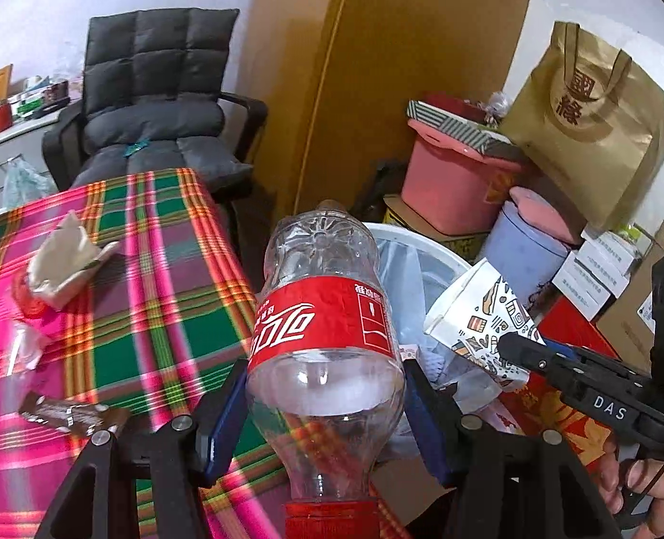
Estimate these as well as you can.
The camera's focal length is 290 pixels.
What's the range from the camera to the plaid worktop at (140, 250)? I need it in cm.
Answer:
About 24.0 centimetres.
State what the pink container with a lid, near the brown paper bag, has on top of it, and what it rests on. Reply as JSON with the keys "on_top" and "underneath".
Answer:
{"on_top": "a striped box", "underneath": "a yellowish box"}
Depth of the surface at (414, 314) from the viewer? I need it in cm.
Answer:
About 38.3 centimetres.
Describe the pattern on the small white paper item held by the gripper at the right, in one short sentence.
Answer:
It is white with small drawings in black, brown and orange.
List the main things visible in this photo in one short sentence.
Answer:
There is a plastic bottle held in a gripper, a table with a plaid cloth and some wrappers, a dark padded chair, a lined trash bin, pink and blue containers, a brown bag, some boxes, and a hand holding a second gripper with a paper item.
For this image, determine the depth of the surface at (382, 72). I need it in cm.
Answer:
About 48.7 centimetres.
